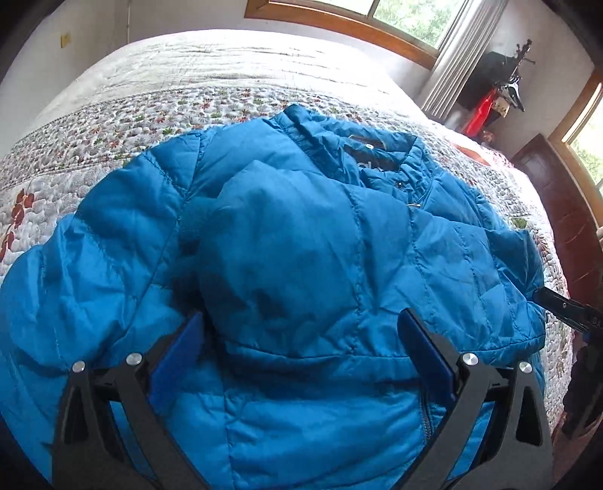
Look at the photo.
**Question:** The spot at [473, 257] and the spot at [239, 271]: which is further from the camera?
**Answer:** The spot at [473, 257].

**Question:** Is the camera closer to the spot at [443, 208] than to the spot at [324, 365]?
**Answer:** No.

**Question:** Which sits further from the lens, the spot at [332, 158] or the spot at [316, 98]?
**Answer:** The spot at [316, 98].

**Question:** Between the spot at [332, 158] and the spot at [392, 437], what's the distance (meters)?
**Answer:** 0.215m.

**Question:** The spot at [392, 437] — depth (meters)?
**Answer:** 0.097m.

